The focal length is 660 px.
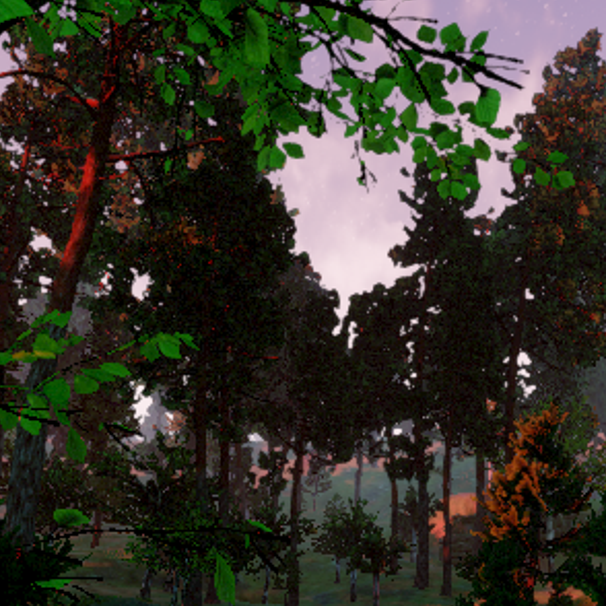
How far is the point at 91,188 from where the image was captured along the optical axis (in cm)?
3859

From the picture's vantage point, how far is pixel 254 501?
230 ft

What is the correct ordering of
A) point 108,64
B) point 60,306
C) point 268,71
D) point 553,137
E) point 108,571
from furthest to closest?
1. point 553,137
2. point 108,571
3. point 108,64
4. point 60,306
5. point 268,71

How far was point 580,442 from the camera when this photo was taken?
2074 inches

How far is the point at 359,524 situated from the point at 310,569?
48.9ft

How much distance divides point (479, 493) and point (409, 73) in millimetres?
59412

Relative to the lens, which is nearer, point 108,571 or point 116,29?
point 116,29

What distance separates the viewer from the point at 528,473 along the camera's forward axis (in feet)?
88.5

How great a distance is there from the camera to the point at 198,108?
340 inches

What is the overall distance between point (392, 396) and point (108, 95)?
99.7 feet

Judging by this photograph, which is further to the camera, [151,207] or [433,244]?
[433,244]

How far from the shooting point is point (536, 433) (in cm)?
2849

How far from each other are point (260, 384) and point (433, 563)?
108ft

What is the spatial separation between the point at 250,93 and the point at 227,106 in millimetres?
36351

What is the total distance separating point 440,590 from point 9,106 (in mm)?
49031

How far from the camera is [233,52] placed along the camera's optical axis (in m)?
7.00

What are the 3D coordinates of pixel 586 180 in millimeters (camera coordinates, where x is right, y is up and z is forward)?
(24663, 10250, 57678)

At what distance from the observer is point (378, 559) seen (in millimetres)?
40185

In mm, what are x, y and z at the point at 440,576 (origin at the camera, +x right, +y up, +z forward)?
(11581, -23072, 51667)

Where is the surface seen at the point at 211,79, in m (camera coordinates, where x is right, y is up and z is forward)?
(-10.01, 24.97, 85.82)

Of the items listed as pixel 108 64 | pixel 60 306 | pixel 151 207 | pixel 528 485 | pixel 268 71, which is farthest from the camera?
pixel 151 207

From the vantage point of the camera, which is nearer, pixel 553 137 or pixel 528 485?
pixel 528 485

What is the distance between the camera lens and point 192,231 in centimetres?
3456
